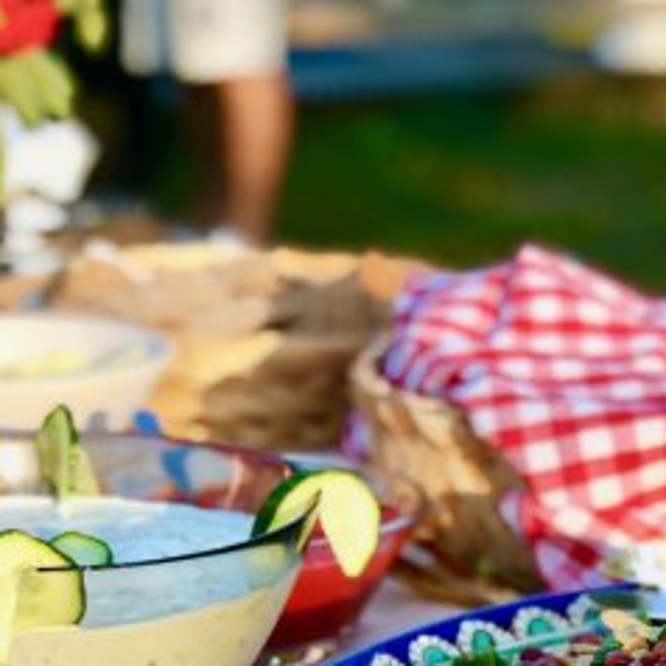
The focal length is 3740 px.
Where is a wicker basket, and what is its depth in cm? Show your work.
Location: (244, 331)
Edges: (54, 292), (356, 353)
Size in the image = √((356 - 54)² + (353 - 292)²) = 308 px
Actual size ≈ 18.5 cm
Depth = focal length × actual size / size in the image = 3740 × 18.5 / 308 = 224.6 cm
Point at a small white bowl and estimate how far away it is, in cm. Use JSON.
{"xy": [12, 370], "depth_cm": 216.2}
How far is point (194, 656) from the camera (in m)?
1.686
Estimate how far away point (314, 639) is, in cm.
189.5
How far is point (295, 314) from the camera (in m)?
2.251
